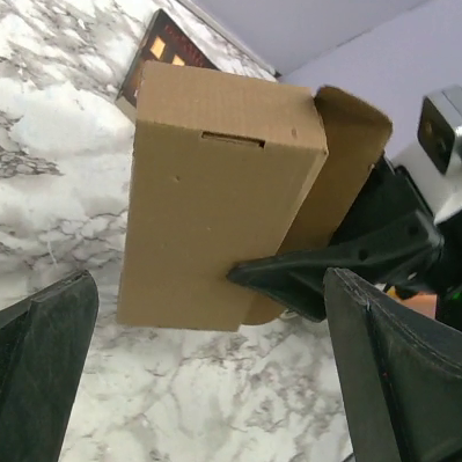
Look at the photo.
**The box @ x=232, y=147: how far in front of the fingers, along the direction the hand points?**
3.2 inches

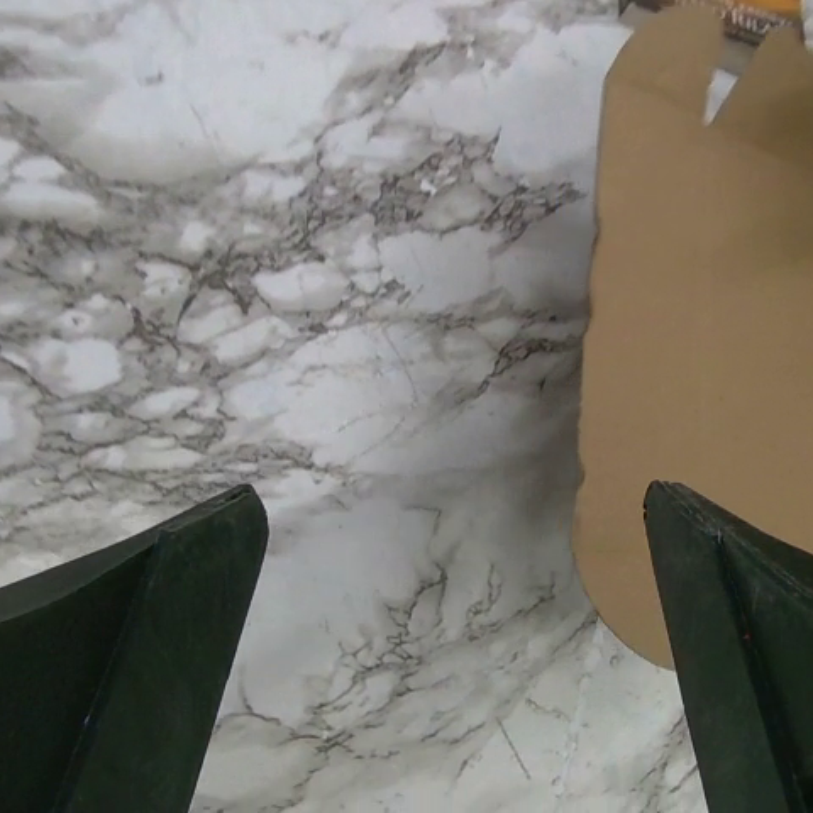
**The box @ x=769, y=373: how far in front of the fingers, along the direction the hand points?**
3.9 inches

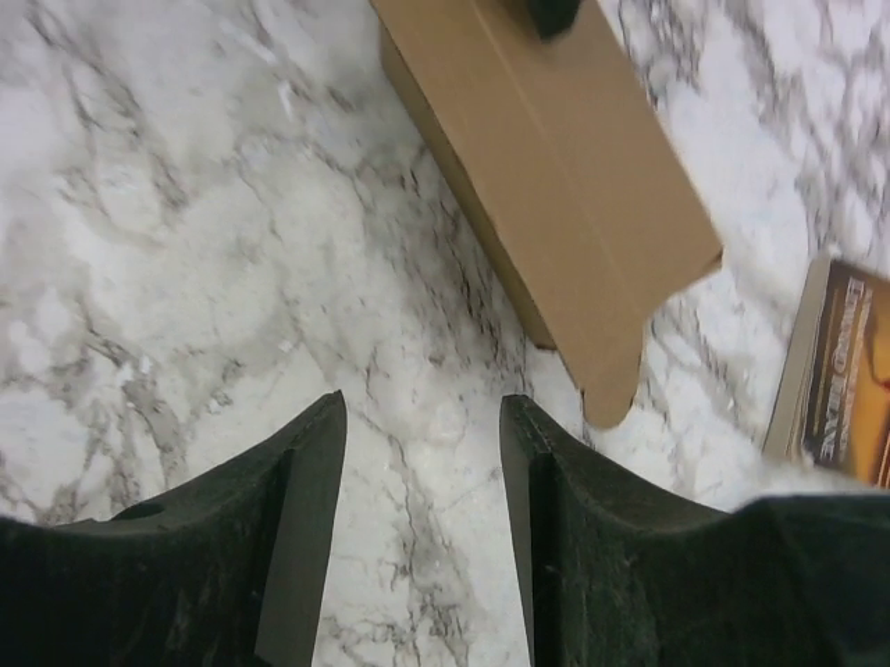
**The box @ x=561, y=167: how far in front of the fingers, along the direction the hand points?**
4.2 inches

